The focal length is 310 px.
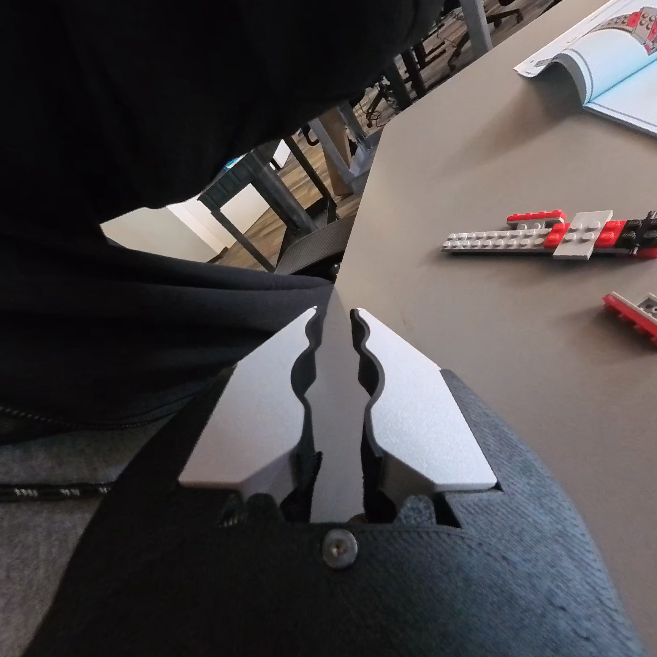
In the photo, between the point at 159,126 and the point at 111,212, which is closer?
the point at 159,126

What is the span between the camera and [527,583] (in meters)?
0.045

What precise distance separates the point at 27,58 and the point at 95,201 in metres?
0.048

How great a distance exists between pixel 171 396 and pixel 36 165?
140mm

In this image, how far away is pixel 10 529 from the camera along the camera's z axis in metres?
0.139

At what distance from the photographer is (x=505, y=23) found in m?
2.739

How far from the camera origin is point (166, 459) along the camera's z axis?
0.224 ft

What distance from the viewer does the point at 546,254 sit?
0.590 feet

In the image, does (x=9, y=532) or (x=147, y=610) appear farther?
(x=9, y=532)

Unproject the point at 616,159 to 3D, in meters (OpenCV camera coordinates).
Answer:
(0.182, -0.105, 0.189)

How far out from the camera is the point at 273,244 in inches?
112.97

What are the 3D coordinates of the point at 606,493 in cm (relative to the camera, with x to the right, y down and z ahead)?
(10.0, 6.0, 10.4)

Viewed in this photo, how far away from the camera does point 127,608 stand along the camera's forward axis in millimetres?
43

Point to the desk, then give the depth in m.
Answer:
(507,331), 0.166 m

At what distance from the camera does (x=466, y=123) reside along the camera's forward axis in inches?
13.59

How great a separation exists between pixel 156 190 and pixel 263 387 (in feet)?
0.334

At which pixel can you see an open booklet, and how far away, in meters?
(626, 72), 0.217 meters

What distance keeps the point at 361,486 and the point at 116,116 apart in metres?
0.190

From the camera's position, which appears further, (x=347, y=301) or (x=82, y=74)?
(x=347, y=301)
